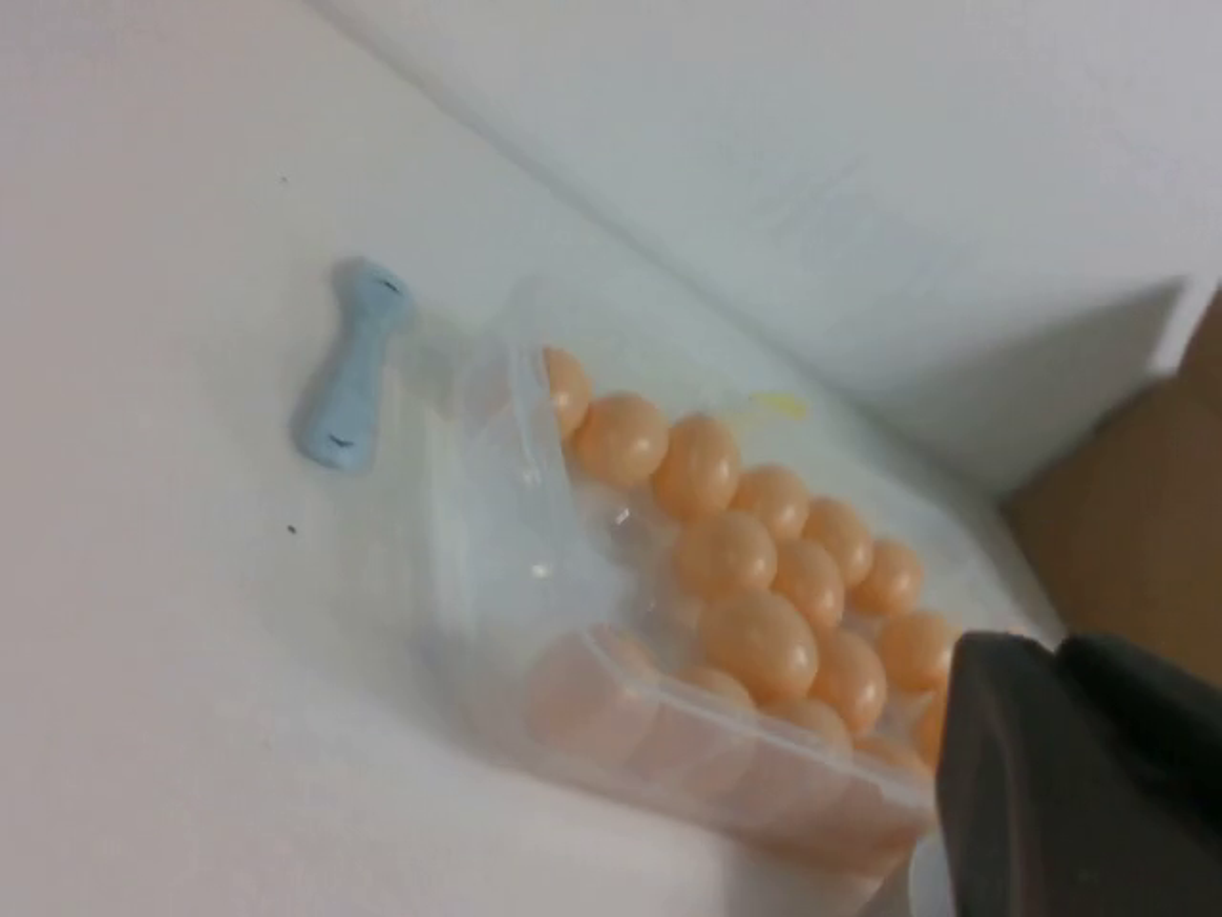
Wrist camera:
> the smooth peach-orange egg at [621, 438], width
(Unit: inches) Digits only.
1.5
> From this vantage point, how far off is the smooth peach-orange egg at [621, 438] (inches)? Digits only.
19.4
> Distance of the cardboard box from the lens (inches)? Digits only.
34.0
